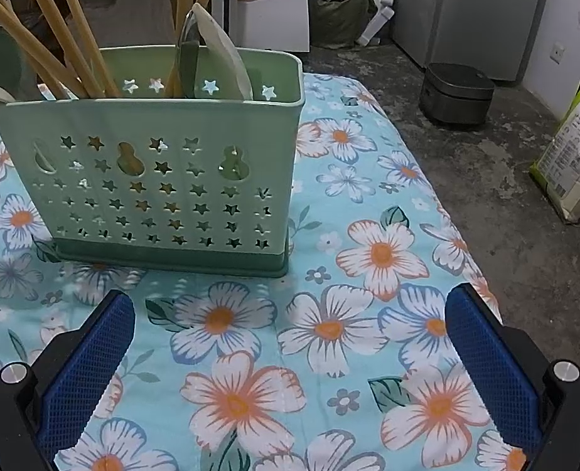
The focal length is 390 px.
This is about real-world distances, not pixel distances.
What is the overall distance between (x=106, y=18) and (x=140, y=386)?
1.44 meters

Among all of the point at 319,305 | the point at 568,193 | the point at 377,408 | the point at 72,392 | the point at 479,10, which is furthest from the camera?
the point at 479,10

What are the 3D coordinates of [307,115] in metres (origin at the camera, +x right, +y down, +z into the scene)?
(0.018, -0.126, 0.393)

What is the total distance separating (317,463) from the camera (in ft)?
0.61

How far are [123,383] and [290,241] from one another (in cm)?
15.8

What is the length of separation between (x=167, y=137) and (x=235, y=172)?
41 millimetres

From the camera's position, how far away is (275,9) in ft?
5.05

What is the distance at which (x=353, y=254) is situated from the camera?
0.927 ft

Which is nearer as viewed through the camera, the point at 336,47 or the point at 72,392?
the point at 72,392

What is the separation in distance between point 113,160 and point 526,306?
996mm

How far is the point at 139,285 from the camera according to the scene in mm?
257

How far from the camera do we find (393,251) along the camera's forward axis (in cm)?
28.3

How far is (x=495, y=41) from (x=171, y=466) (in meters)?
2.09

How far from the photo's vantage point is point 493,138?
4.540ft

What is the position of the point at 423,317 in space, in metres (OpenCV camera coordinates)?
(0.089, 0.057, 0.247)

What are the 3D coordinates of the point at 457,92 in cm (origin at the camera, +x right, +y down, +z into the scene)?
(62.8, -51.6, 127.1)

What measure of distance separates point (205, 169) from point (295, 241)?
112 millimetres

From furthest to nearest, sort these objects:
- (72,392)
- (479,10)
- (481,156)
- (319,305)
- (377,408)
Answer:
(479,10) → (481,156) → (319,305) → (377,408) → (72,392)

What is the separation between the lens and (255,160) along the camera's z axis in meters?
0.20

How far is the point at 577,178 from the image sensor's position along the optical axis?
97.0 centimetres

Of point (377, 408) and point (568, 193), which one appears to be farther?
point (568, 193)

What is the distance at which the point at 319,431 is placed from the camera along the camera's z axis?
19.9cm

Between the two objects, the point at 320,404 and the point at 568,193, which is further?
the point at 568,193
